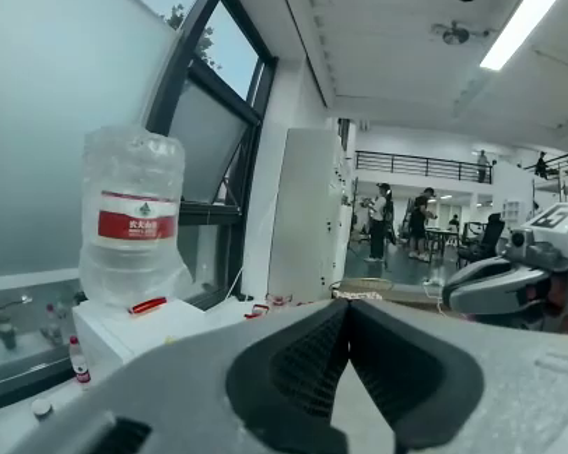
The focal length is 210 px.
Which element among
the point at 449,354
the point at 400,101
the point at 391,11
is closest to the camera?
the point at 449,354

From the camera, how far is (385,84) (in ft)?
6.941

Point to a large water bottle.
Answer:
(129,210)

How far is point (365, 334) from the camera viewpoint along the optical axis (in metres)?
0.088

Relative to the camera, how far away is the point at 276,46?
1595mm

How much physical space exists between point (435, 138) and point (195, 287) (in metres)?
5.492

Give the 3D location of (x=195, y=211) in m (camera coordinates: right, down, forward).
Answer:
(-0.564, -0.088, 1.359)

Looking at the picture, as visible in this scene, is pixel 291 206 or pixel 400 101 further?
pixel 400 101

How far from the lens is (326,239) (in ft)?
5.811

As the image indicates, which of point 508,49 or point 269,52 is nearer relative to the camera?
point 508,49

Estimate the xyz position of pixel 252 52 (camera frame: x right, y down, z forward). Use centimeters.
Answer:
(-38.8, -156.9, 160.7)

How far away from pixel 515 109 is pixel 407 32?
207.8cm

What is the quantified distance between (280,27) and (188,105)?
1.057 meters

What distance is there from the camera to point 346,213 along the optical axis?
2545mm

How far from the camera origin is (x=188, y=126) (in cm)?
124.8

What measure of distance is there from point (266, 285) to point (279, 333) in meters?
1.817

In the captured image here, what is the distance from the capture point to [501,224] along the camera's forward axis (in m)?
2.151

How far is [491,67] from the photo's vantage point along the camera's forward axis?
0.860m
